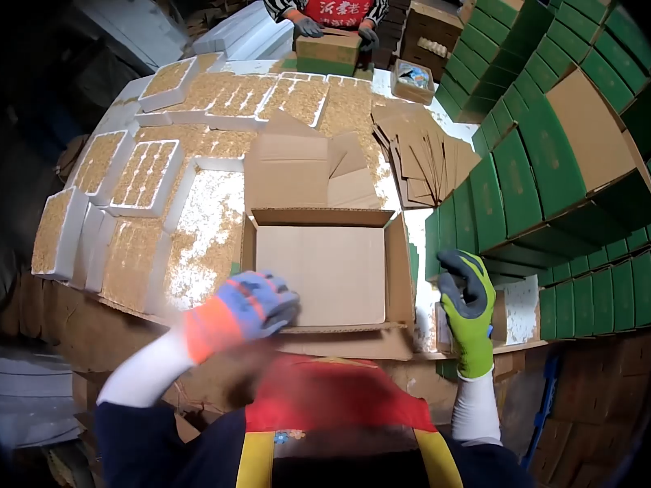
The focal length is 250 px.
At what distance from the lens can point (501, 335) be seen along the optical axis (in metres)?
0.51

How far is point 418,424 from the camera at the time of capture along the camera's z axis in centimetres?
20.1

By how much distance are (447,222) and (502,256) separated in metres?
0.21

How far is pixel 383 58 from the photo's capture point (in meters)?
1.66

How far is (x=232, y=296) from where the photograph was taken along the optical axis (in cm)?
28.2

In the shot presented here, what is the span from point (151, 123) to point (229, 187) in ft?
1.52

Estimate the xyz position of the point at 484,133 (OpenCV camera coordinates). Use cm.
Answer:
(62.5, -43.3, 76.2)

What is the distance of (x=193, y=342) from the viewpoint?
0.806 ft

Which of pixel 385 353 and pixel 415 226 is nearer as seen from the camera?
pixel 385 353

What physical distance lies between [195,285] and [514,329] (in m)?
1.02

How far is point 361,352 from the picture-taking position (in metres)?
0.50

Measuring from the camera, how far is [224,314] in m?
0.27

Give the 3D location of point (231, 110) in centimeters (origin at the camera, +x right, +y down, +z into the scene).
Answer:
(-28.6, -40.5, 64.0)

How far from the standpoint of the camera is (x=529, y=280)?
0.68 meters

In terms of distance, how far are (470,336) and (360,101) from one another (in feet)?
2.65

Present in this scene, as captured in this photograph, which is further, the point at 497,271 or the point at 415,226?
the point at 415,226

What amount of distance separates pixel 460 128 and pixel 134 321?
2.25 meters

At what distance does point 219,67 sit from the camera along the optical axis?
894 millimetres

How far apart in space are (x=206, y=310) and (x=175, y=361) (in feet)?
0.26

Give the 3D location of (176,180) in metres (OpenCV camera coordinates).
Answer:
(-0.443, -0.190, 0.630)
